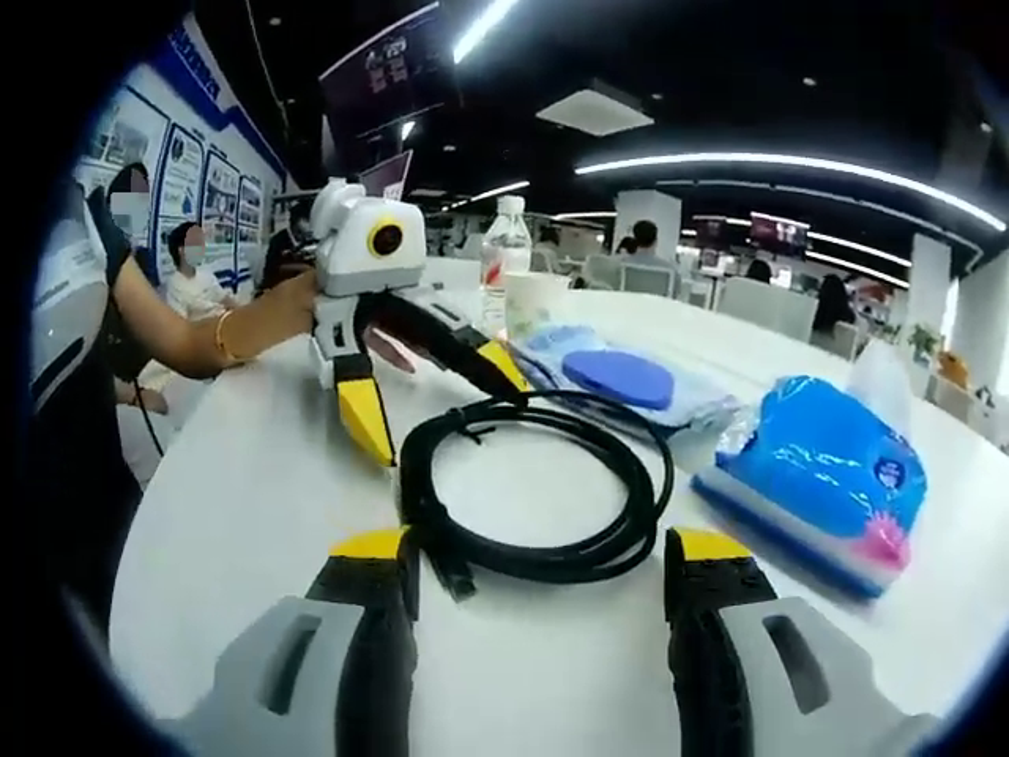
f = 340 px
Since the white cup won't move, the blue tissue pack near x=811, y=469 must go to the left in the image to meet it.
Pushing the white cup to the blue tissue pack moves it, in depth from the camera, closer
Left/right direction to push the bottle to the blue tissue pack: right.
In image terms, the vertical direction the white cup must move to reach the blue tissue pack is down.
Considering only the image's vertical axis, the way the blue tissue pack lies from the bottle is down.
